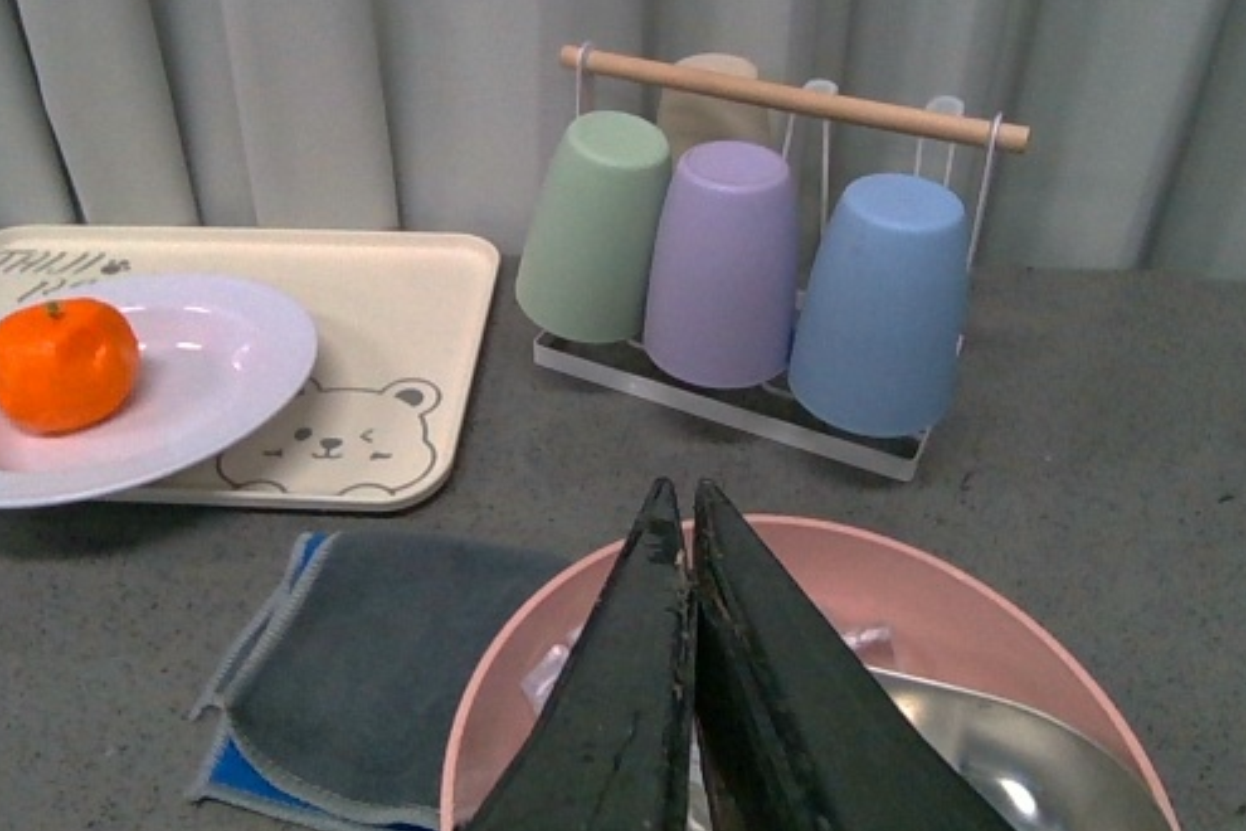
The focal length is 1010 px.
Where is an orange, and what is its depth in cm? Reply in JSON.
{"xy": [61, 356], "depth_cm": 51.7}
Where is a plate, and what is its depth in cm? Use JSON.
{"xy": [230, 343], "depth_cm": 60.6}
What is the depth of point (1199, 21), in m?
0.626
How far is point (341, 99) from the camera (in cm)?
66.9
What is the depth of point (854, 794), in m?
0.063
